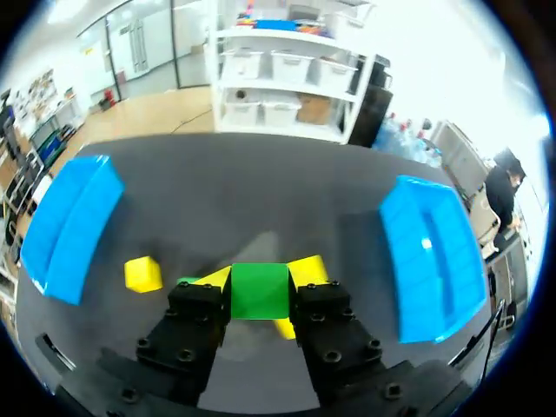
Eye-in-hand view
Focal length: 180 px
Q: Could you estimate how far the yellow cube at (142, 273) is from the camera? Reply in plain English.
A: Its depth is about 15.1 cm.
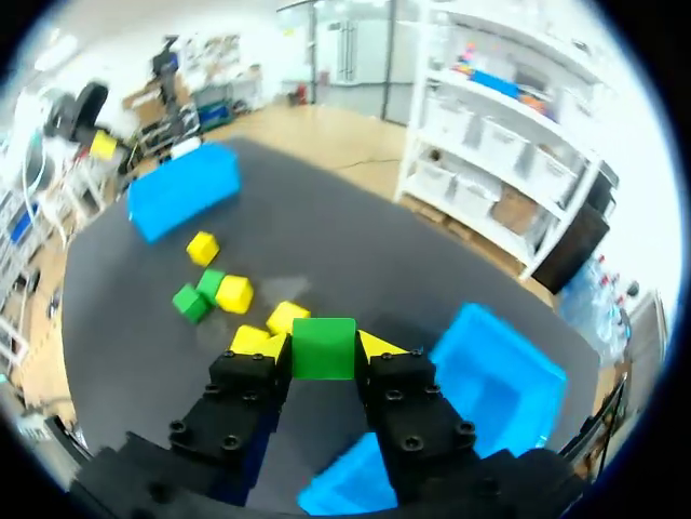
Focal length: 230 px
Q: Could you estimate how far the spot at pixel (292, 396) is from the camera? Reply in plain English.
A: Its depth is about 19.7 cm.
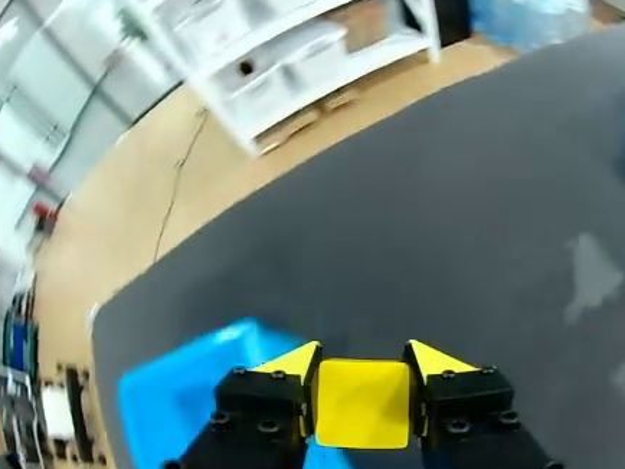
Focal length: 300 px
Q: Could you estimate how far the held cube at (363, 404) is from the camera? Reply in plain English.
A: Its depth is about 9.6 cm.
